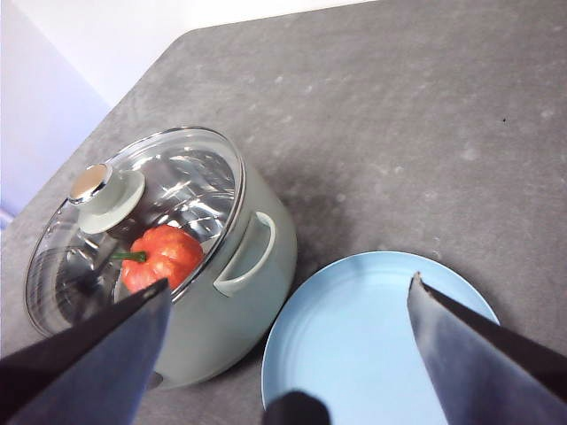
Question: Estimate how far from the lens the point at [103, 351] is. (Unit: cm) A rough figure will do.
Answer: 9 cm

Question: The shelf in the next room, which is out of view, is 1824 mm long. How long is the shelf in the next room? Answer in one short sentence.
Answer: The shelf is 1824 mm long.

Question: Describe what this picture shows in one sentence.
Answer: A gripper is held above a grey surface with a light blue plate and a pale pot that has a clear lid and a red-orange vegetable with a green stem.

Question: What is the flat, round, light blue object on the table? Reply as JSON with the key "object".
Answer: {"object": "plate"}

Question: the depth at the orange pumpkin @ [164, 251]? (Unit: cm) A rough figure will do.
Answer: 38 cm

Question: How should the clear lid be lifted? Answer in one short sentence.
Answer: Grip it by the knob in the middle and lift it straight off the rim.

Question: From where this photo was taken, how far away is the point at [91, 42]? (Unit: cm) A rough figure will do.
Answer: 116 cm

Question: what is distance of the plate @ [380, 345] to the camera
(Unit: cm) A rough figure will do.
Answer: 35 cm

